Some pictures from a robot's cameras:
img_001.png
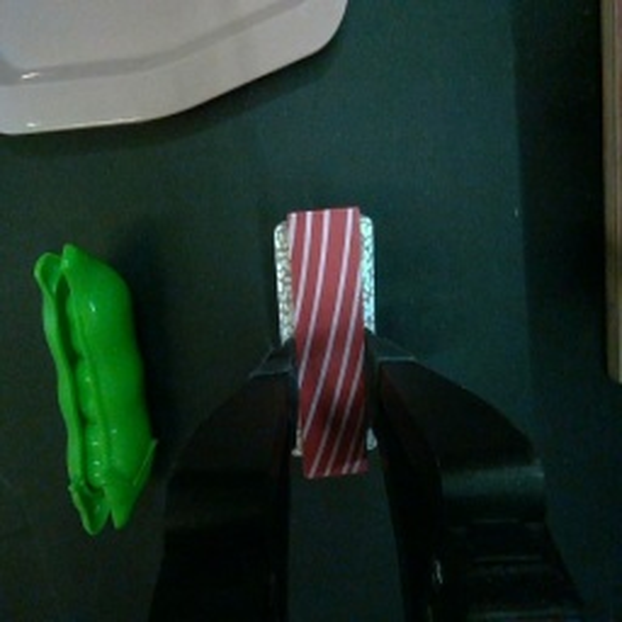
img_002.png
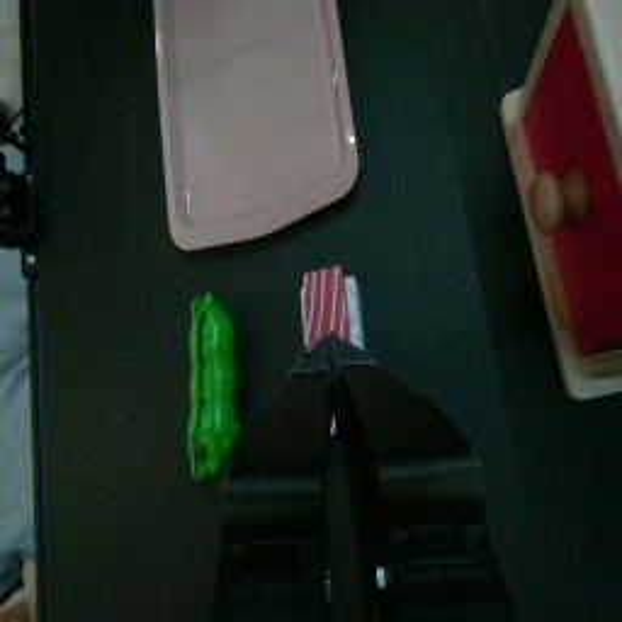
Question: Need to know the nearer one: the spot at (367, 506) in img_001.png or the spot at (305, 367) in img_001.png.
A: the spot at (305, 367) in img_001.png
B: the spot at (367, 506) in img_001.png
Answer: A

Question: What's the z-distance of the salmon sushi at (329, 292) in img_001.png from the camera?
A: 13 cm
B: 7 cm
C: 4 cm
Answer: A

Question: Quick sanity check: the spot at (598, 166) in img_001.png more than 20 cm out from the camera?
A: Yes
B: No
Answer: B

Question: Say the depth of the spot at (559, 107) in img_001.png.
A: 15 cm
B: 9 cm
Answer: A

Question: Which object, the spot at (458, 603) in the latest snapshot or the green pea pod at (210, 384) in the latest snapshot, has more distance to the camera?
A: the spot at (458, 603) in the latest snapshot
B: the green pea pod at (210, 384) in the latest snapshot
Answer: B

